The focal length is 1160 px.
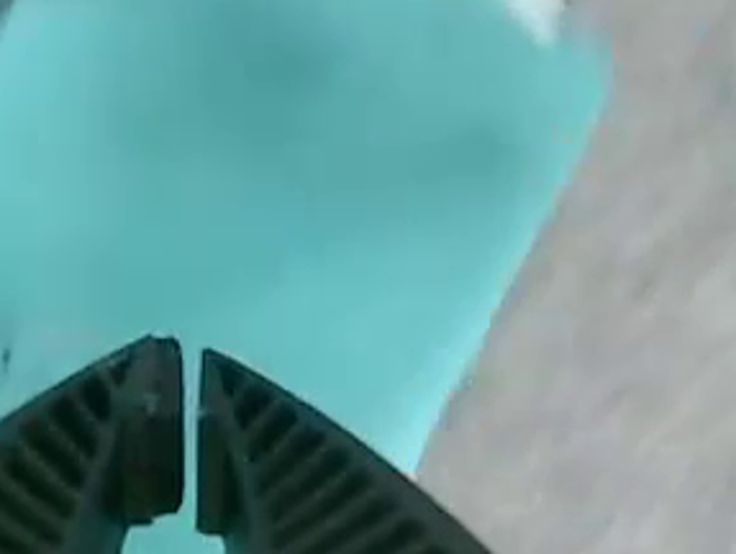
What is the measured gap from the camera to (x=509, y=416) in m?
0.292

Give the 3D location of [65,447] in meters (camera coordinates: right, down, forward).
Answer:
(-0.029, 0.016, 0.111)

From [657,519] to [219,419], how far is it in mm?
219

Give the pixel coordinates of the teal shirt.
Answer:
[196,160]

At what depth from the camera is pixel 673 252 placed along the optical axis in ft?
0.994

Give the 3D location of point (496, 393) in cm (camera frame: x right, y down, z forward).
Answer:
(3.0, 2.8, 28.9)

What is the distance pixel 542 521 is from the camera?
300mm

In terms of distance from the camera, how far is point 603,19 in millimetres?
286

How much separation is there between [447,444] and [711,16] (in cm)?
12.5

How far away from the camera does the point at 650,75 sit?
29.4cm

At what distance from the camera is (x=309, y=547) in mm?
101

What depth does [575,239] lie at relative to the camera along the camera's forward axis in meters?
0.292

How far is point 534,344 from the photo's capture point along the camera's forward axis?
0.955ft
